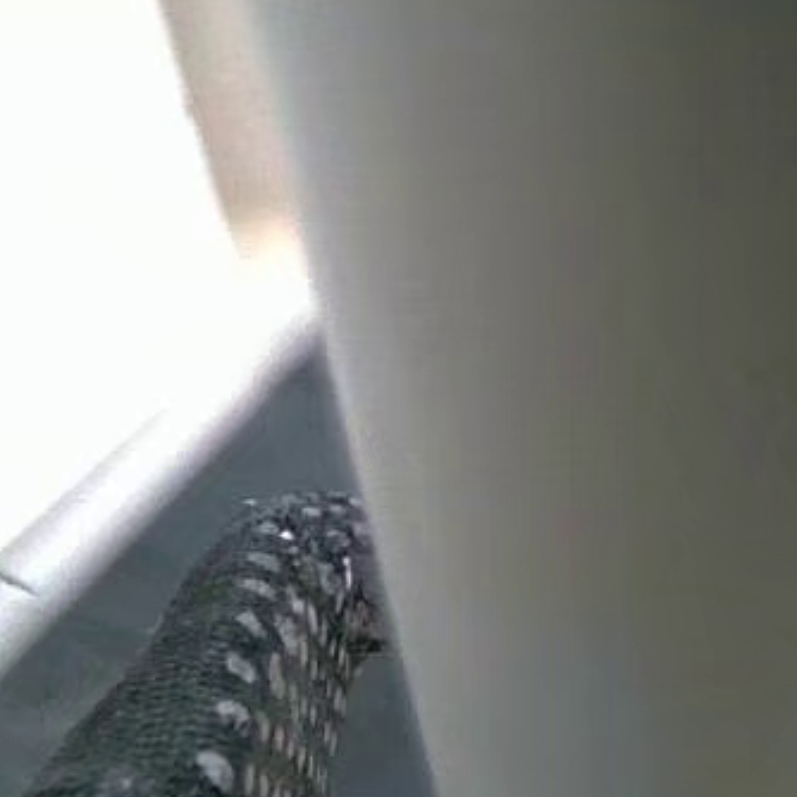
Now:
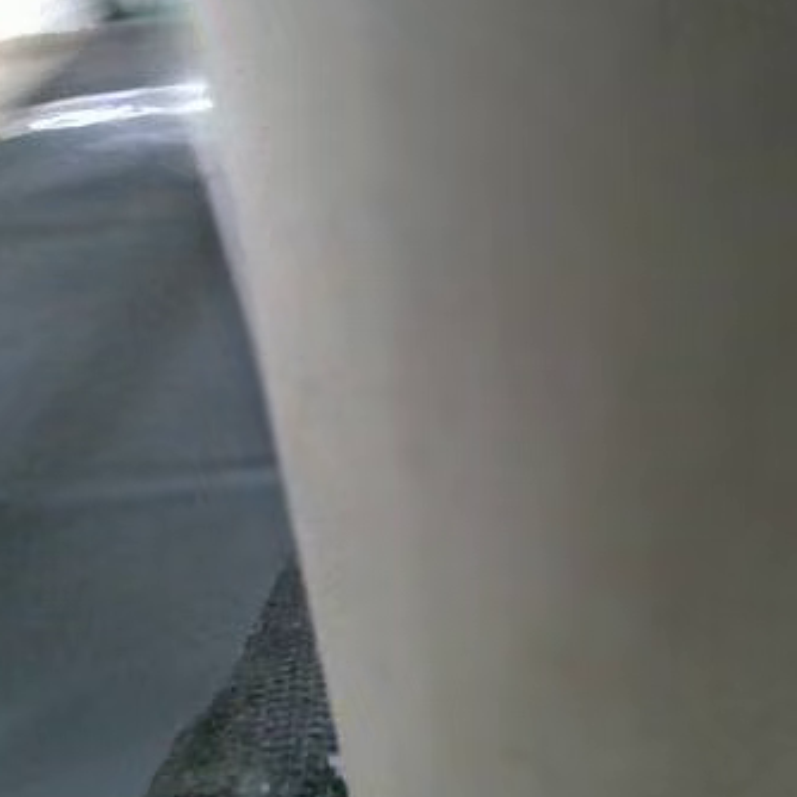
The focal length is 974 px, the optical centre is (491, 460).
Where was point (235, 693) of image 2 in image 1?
on the gripper
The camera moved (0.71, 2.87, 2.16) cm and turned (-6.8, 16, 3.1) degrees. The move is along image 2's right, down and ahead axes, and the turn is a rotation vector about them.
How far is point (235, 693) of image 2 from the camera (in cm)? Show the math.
Same point in image 1: it moves with the camera, so can't triangulate
Depth ≈ 6.9 cm
